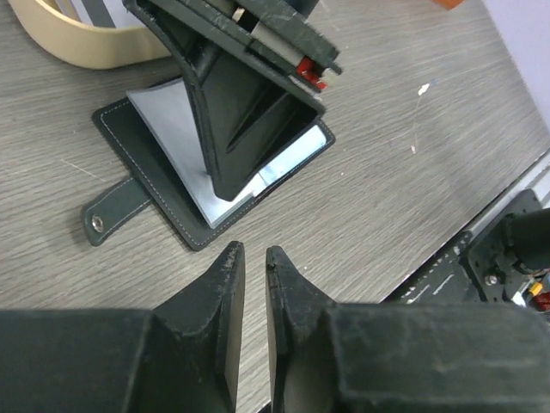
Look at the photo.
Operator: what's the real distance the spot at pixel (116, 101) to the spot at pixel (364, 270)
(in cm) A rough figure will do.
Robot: 22
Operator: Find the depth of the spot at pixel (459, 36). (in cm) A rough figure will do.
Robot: 51
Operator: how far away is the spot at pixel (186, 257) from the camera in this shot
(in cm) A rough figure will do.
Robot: 23
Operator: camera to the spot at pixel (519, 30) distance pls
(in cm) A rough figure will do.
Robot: 58
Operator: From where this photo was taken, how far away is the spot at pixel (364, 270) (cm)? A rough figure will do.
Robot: 30
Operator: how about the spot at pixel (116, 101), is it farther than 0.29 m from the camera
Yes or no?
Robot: no
